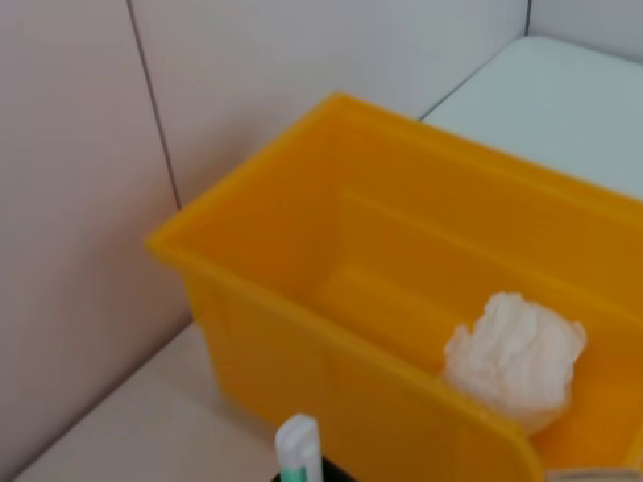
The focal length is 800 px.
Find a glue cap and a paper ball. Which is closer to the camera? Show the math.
Glue cap: pixel (298, 444), depth ≈ 26.3 cm
Paper ball: pixel (515, 360), depth ≈ 36.9 cm
Compare the depths: 26.3 < 36.9
Answer: glue cap
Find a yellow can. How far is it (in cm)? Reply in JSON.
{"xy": [389, 244], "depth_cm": 45.5}
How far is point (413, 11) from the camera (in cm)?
54.5
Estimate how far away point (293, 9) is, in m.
0.44
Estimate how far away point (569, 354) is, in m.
0.38
